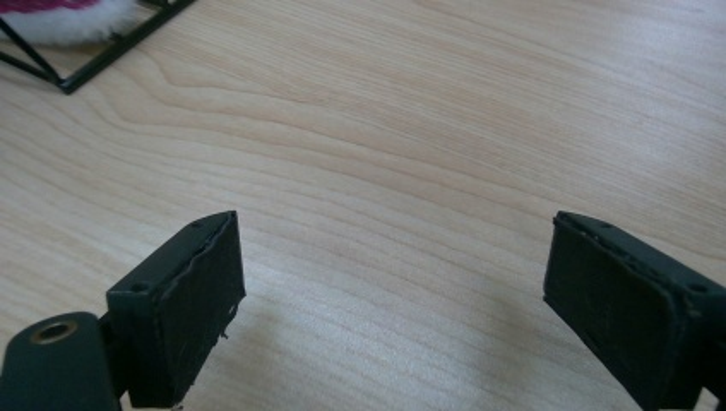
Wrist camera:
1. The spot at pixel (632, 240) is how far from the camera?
The distance between the lens and the spot at pixel (632, 240) is 7.4 cm.
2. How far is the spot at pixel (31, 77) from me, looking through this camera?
Relative to the camera, the spot at pixel (31, 77) sits at a depth of 15.8 cm.
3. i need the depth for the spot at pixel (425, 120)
Seen from the camera, the spot at pixel (425, 120) lies at a depth of 15.0 cm.
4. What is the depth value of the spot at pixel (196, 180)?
The range from the camera to the spot at pixel (196, 180) is 13.3 cm.
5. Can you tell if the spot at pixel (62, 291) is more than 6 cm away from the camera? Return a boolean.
True
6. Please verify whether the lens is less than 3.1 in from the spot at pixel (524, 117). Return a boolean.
False
